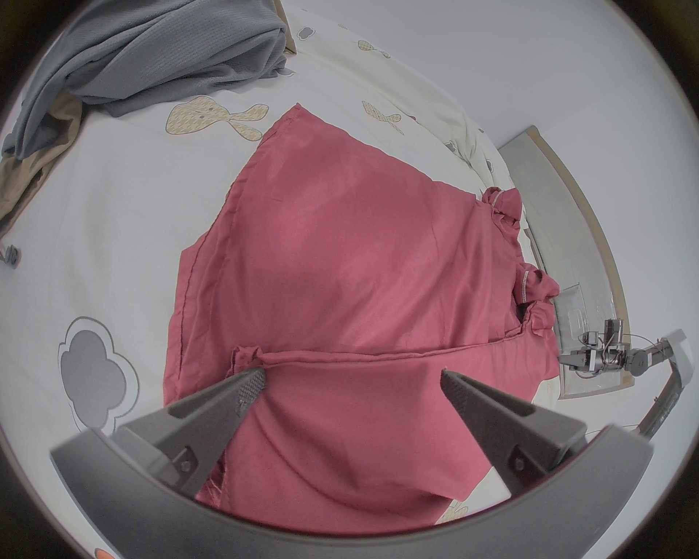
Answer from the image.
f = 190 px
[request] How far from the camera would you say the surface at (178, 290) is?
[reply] Around 6.6 centimetres
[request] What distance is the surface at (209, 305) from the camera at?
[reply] Around 6.7 centimetres
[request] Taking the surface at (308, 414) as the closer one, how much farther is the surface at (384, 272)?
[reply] Around 5.1 centimetres
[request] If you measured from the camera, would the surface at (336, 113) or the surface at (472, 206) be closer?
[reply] The surface at (336, 113)
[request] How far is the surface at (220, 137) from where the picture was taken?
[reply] Around 9.6 centimetres
